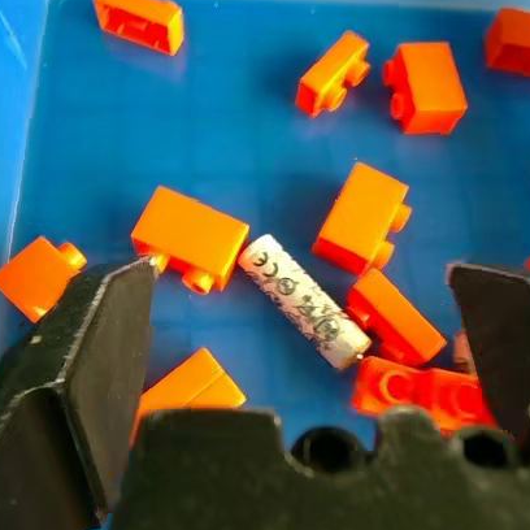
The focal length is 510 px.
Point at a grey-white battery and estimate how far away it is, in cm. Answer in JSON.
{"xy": [295, 292], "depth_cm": 15.6}
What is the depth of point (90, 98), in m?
0.18
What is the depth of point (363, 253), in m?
0.16
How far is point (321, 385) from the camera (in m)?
0.16
